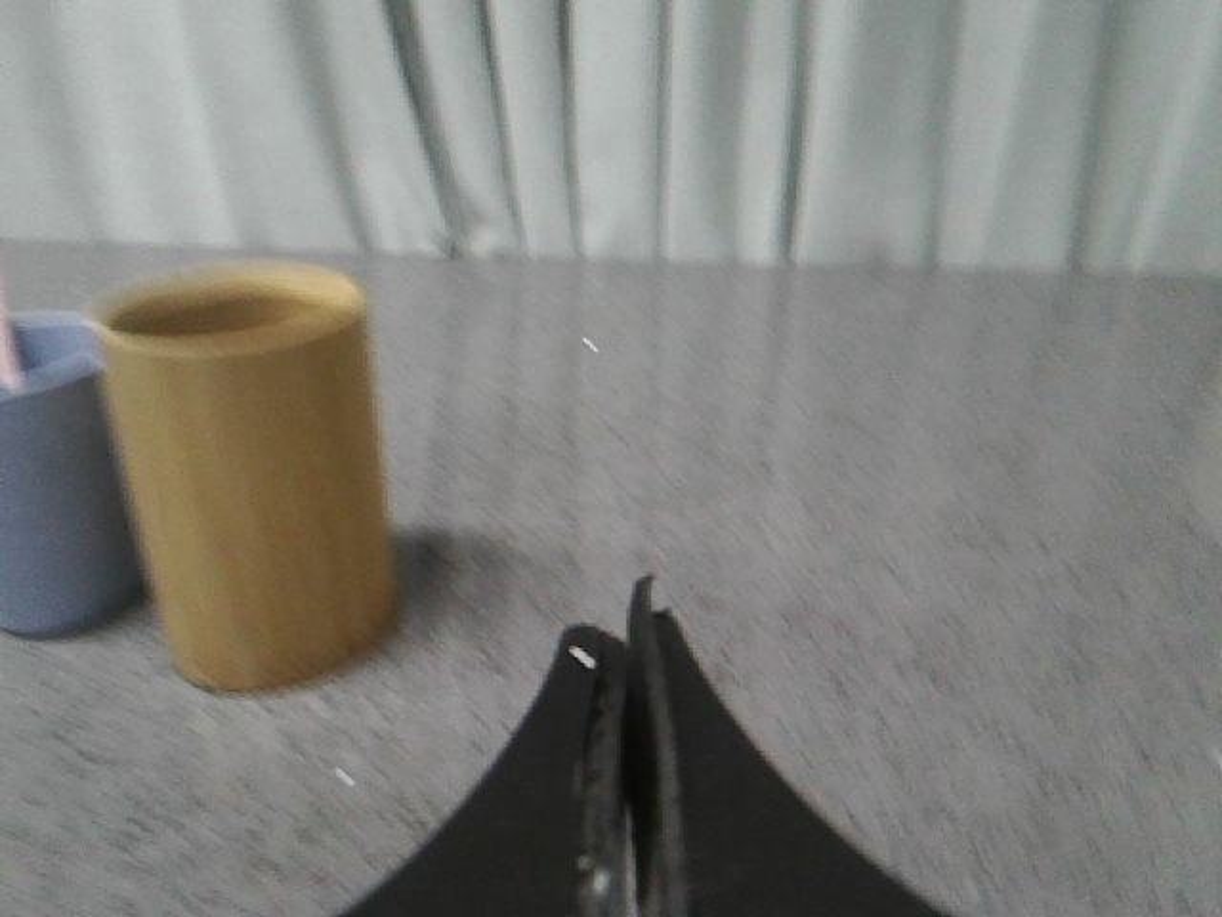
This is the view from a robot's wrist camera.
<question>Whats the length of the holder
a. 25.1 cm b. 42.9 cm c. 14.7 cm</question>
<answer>c</answer>
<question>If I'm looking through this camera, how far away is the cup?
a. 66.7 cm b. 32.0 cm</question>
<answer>b</answer>
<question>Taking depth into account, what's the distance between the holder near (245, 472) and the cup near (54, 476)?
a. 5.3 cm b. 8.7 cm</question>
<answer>b</answer>
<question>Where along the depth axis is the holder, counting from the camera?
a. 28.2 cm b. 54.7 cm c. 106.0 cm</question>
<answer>a</answer>
